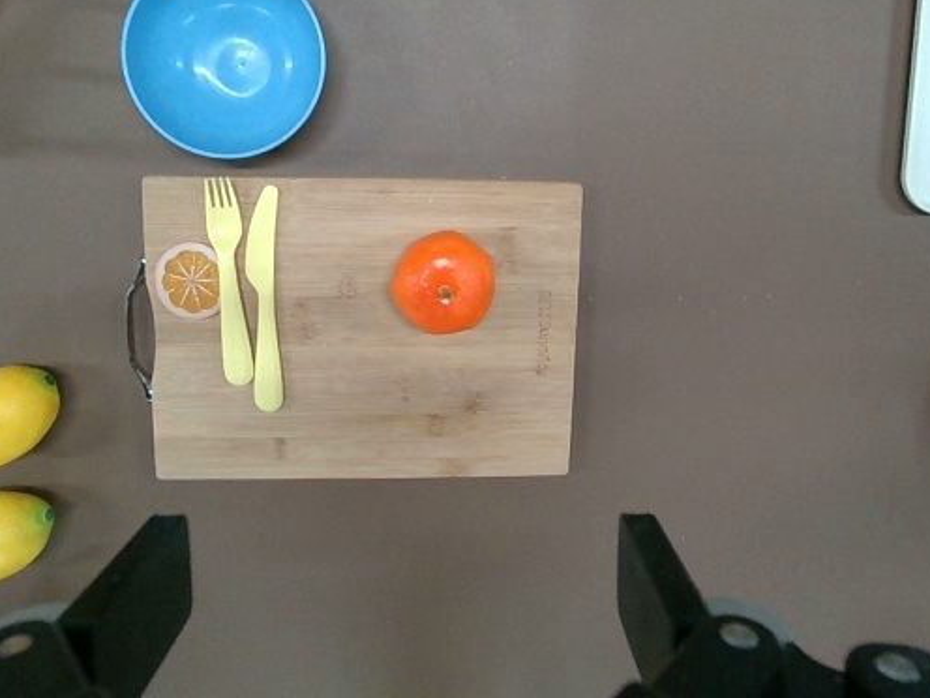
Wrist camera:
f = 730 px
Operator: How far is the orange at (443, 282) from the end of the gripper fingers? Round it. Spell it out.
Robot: thirty-four centimetres
